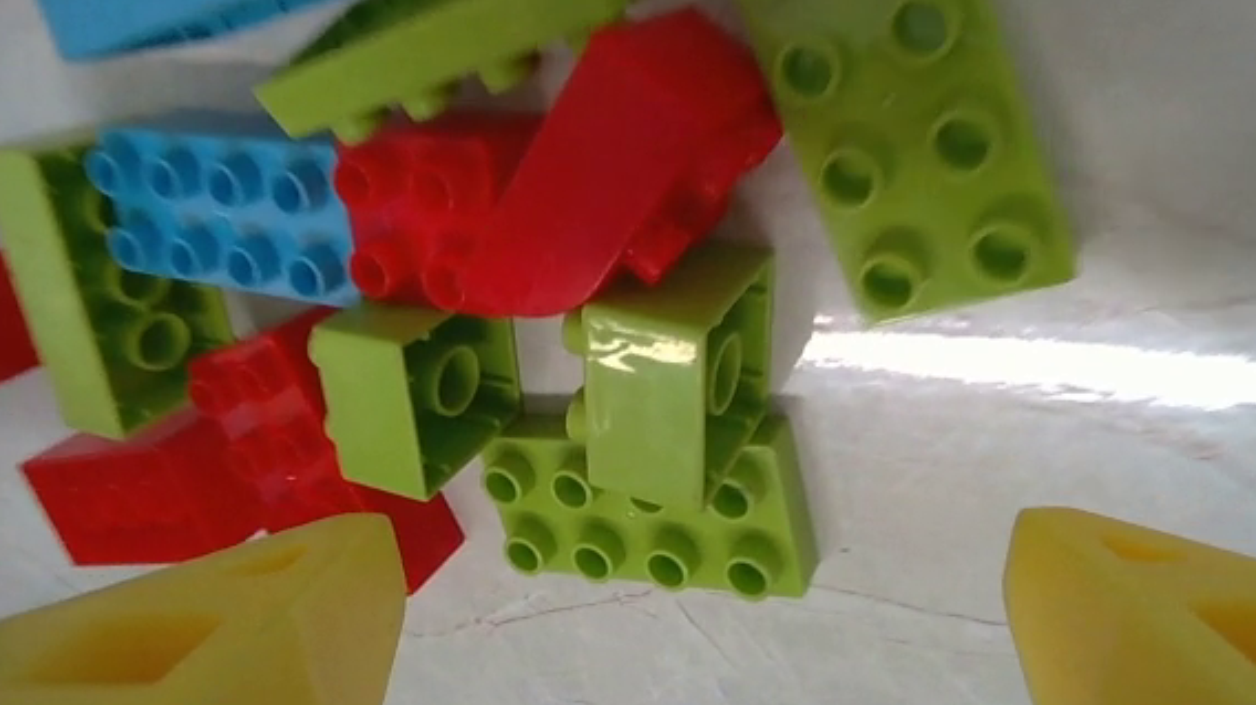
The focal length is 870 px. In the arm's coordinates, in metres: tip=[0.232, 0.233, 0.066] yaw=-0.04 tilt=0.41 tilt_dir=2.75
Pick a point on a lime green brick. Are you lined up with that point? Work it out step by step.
Lime green brick: at (655, 449)
Going straight down, the gripper lands at: (832, 332)
Offset right in the picture ≈ -0.019 m
Offset up in the picture ≈ -0.008 m
Picture right, in the arm's axes = (cos(yaw), sin(yaw)) = (cos(-0.04), sin(-0.04)) = (0.999, -0.040)
Picture up, in the arm's axes = (-sin(yaw), cos(yaw)) = (0.040, 0.999)
Move = offset right × picture right + offset up × picture up = -0.019 × (0.999, -0.040) + (-0.008) × (0.040, 0.999) = (-0.019, -0.007) m
New position = tip + move = (0.232, 0.233) + (-0.019, -0.007) = (0.213, 0.226) m
Length of the move = √((-0.019)² + (-0.007)²) = 0.02025 m
Lined up (within 0.02 m)? 0.02025 ≥ 0.02, so no
